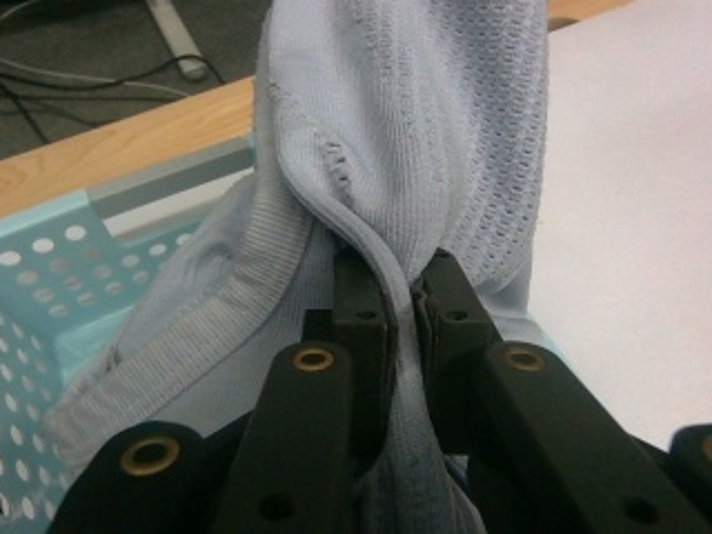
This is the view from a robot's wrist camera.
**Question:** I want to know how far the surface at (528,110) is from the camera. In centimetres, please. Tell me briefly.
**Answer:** Roughly 11.6 centimeters from the viewpoint.

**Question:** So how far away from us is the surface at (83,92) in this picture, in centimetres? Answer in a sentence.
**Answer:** The depth is 129.5 centimeters.

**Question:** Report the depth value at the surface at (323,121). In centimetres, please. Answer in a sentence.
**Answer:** It's about 10.8 centimeters away.

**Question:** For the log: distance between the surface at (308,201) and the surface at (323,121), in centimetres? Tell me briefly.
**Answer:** Roughly 2.2 centimeters.

